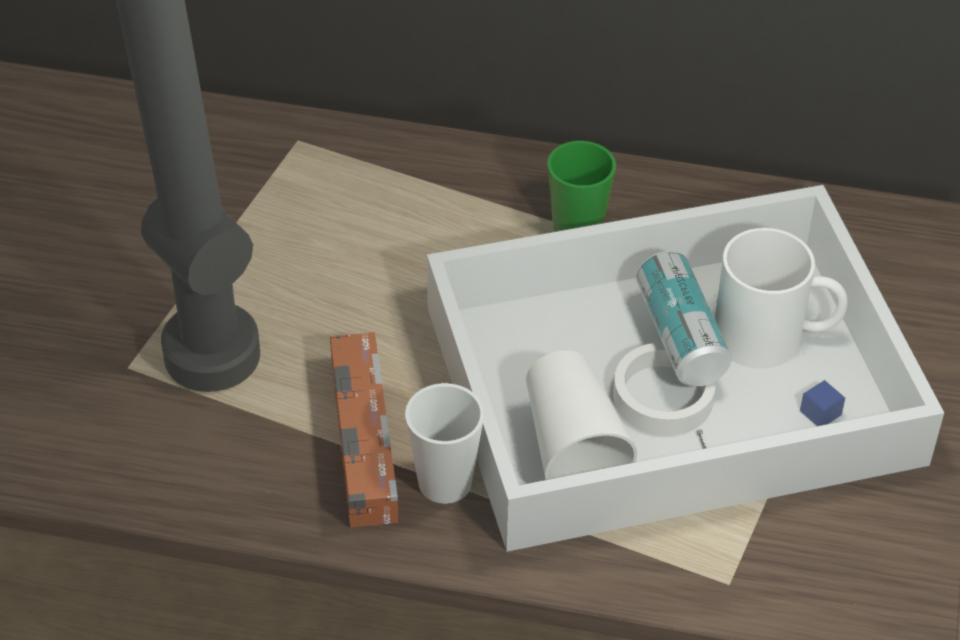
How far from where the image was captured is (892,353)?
1.87m

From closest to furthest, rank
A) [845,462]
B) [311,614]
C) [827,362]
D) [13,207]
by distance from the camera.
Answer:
[845,462]
[827,362]
[13,207]
[311,614]

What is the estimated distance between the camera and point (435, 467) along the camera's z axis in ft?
5.84

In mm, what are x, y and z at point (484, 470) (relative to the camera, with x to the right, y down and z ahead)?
(4, 135, 1831)

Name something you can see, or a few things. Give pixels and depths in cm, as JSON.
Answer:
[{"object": "cup", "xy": [574, 418], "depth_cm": 178.7}]

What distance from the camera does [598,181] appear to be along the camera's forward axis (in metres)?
2.02

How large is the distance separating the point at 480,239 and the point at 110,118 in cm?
43.2

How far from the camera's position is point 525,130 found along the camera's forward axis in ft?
8.12

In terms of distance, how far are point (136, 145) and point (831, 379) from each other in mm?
765

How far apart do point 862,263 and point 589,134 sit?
0.60 m

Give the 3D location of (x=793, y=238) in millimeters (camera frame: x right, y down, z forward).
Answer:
(294, -76, 1908)

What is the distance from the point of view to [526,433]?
1879 millimetres

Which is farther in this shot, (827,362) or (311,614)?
(311,614)

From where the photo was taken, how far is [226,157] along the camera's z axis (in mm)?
2130

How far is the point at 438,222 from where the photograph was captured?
81.42 inches

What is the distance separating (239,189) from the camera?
2098 millimetres

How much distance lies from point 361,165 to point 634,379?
0.40 m

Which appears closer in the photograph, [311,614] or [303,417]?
[303,417]
